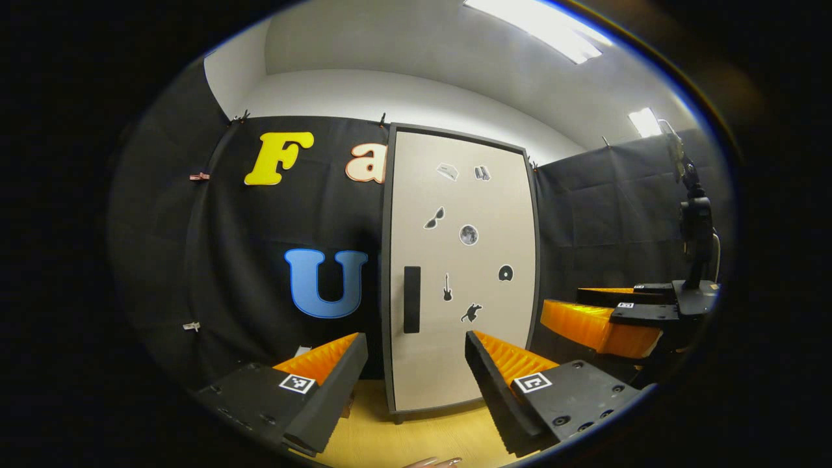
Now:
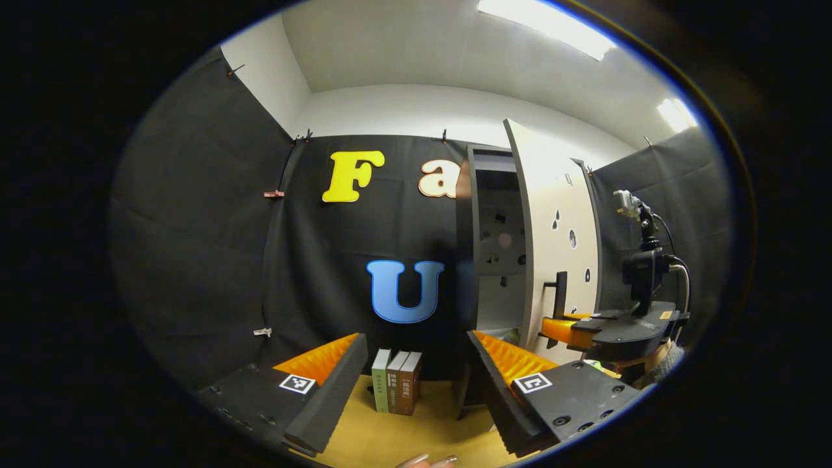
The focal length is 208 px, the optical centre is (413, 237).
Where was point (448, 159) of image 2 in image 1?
[381, 143]
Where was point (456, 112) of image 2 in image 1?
[402, 98]
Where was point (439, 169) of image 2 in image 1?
[370, 153]
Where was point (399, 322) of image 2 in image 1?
[322, 316]
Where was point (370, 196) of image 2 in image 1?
[294, 179]
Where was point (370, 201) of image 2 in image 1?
[292, 185]
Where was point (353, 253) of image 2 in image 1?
[271, 240]
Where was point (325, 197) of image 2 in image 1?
[247, 180]
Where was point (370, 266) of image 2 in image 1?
[289, 255]
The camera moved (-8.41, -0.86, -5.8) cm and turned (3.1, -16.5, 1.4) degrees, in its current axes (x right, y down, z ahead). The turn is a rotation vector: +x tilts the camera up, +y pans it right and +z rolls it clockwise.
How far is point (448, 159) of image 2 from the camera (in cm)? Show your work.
Same point in image 1: (381, 143)
Lens distortion: too large to triangulate
Depth ≈ 103.3 cm
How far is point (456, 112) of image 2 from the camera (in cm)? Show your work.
Same point in image 1: (402, 98)
Lens distortion: too large to triangulate
Depth ≈ 131.0 cm
